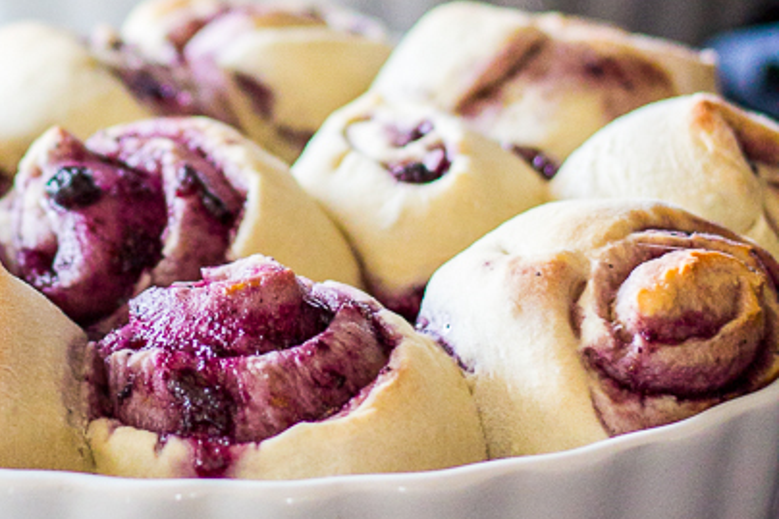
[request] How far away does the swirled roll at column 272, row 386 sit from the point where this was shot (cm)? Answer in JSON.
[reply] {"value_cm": 65.7}
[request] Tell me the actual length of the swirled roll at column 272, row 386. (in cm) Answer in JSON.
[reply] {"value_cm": 7.7}
